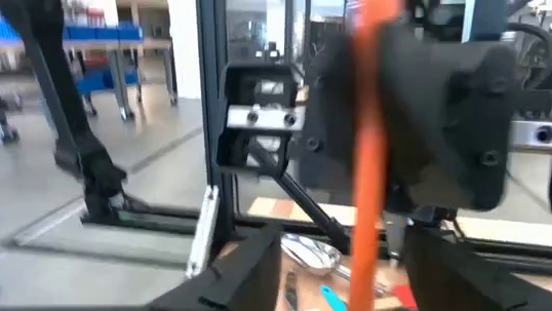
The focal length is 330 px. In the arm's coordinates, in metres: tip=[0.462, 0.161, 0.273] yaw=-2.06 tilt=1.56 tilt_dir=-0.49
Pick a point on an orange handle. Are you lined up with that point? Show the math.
Orange handle: at (367, 195)
Spot straight below the gripper: (347, 239)
Offset right in the image ≈ 0.005 m
Offset up in the image ≈ -0.004 m
Image right, in the arm's axes = (cos(yaw), sin(yaw)) = (cos(-2.06), sin(-2.06)) = (-0.470, -0.883)
Image up, in the arm's axes = (-sin(yaw), cos(yaw)) = (0.883, -0.470)
Move = offset right × image right + offset up × image up = 0.005 × (-0.470, -0.883) + (-0.004) × (0.883, -0.470) = (-0.006, -0.003) m
Target = tip + move = (0.462, 0.161) + (-0.006, -0.003) = (0.456, 0.158) m
Length of the move = √((-0.006)² + (-0.003)²) = 0.007 m
Lined up (within 0.02 m)? 0.007 < 0.02, so yes
